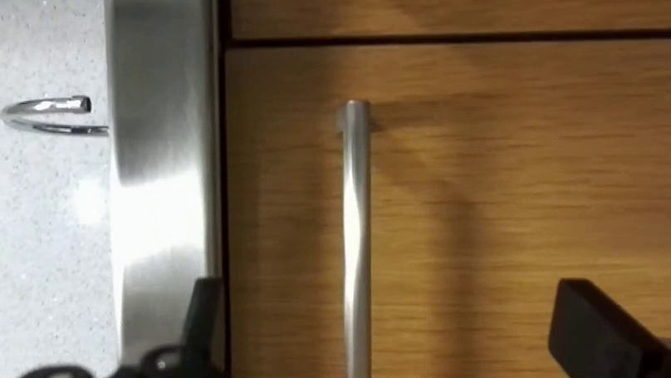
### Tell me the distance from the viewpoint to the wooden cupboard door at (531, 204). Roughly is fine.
10 in

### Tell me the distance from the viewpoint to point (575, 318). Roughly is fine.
6 in

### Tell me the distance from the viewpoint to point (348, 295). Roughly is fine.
9 in

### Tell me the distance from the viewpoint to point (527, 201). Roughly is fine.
10 in

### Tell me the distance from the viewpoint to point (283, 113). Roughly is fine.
9 in

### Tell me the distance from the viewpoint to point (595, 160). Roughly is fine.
10 in

